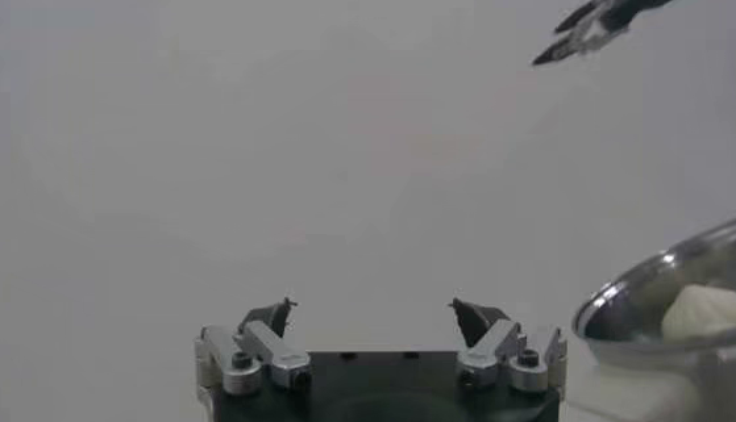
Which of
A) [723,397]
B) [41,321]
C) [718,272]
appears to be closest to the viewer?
[723,397]

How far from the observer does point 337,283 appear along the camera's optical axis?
0.65 m

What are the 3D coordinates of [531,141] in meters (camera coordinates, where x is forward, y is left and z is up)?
(0.681, -0.253, 0.108)

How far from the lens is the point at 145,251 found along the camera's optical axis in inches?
25.44

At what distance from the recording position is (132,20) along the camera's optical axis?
0.66 m

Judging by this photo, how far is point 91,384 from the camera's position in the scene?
0.63 metres

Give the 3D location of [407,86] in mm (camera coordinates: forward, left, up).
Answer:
(679, -61, 195)

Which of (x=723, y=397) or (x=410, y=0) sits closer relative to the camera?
(x=723, y=397)

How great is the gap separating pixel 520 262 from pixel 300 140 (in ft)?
1.25

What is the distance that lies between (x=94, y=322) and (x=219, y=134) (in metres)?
0.34

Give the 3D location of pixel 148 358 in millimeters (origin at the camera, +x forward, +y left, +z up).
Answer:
(637, 332, -222)

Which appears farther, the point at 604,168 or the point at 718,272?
the point at 604,168

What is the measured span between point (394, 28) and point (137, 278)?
21.90 inches

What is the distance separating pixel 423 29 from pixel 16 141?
66.1 cm

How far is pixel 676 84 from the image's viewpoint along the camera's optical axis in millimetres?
705

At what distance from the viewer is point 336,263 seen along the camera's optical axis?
0.65 m

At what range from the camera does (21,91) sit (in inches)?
25.42

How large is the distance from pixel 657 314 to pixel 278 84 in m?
0.57

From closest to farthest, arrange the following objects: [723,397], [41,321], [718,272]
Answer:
[723,397] < [718,272] < [41,321]

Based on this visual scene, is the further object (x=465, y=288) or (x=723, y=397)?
(x=465, y=288)

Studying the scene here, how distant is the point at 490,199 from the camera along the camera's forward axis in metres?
0.67

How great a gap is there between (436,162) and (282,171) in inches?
9.33

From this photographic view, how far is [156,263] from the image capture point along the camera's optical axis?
2.119 ft
